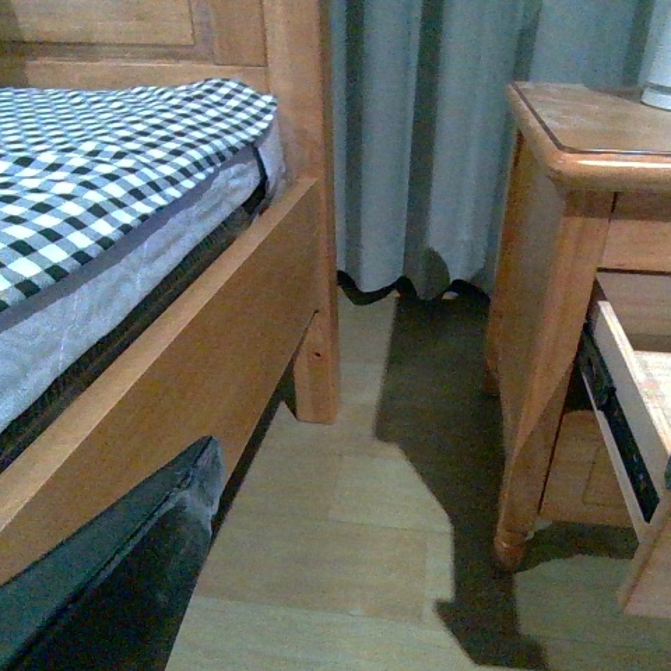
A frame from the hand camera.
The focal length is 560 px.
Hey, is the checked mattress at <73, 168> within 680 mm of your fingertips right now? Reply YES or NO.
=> YES
